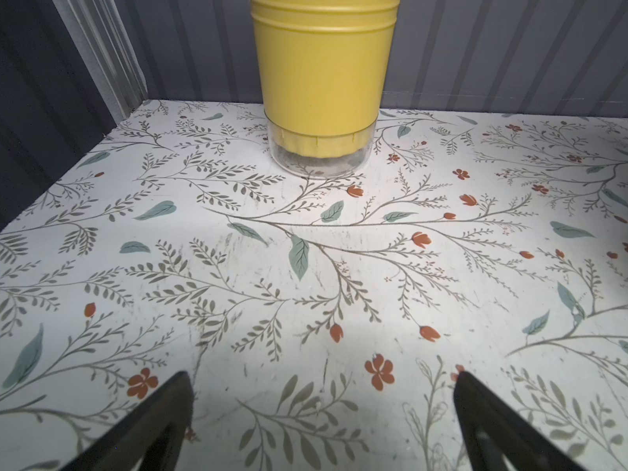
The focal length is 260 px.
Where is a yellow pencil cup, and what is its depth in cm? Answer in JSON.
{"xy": [322, 41], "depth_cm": 16.9}
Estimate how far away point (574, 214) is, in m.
0.239
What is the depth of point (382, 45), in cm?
19.1
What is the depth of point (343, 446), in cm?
12.6
